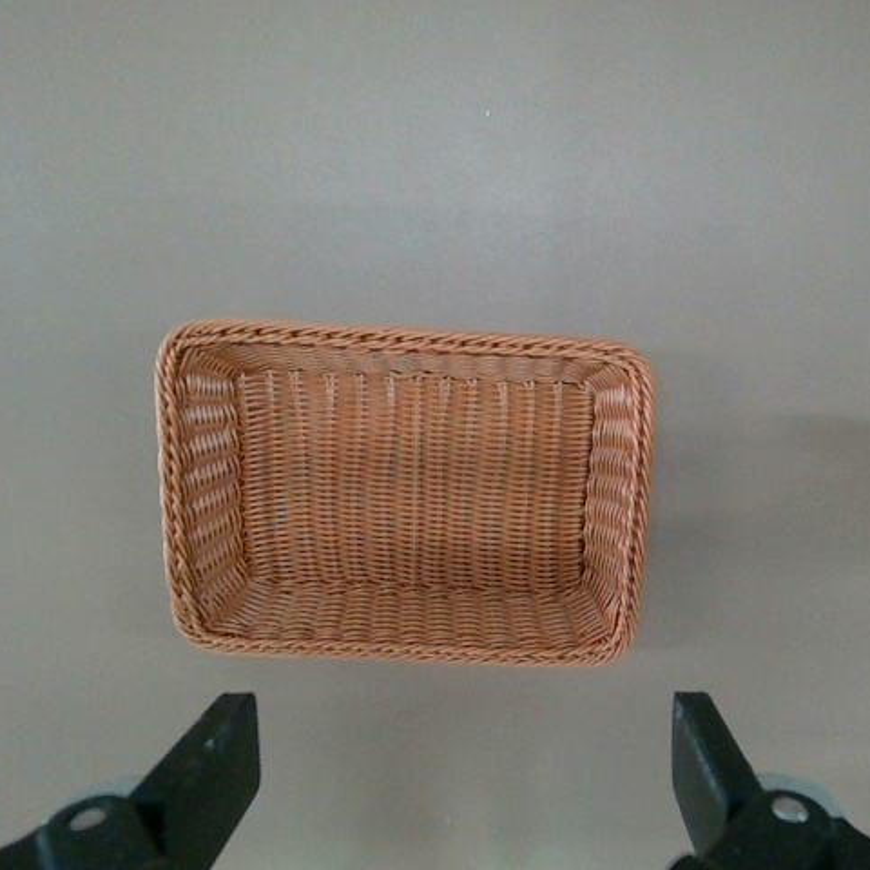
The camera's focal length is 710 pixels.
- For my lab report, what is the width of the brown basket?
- 234 mm.
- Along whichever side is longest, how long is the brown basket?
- 339 mm.
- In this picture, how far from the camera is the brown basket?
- 546 mm.
